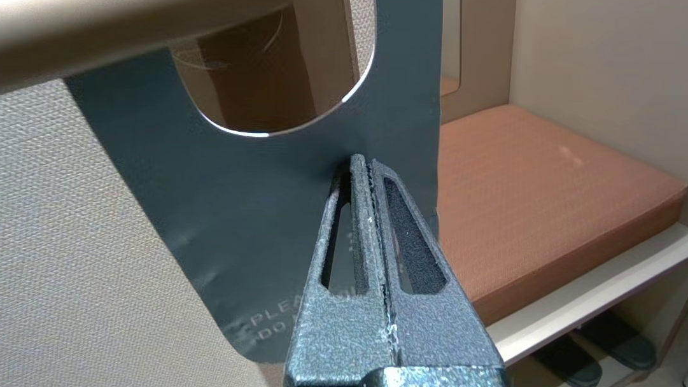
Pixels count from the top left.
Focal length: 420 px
- How far back from the lens is the brown backplate at (252, 80)? I need it in centimeters. No need to be exact. Just the number.
= 14
- the sign at (226, 207) or the surface at (234, 304) nearer to camera
= sign at (226, 207)
- Identify whichever of the surface at (329, 35) and the surface at (343, 122) lies farther from the camera.
= surface at (329, 35)
- what is distance of the surface at (540, 222) to the camera
I need it in centimeters. No need to be exact. Just the number.
= 69
- From the sign at (226, 207), how far is the brown backplate at (252, 80)? I need it in centimeters. No need to be exact. Just the number.
= 5
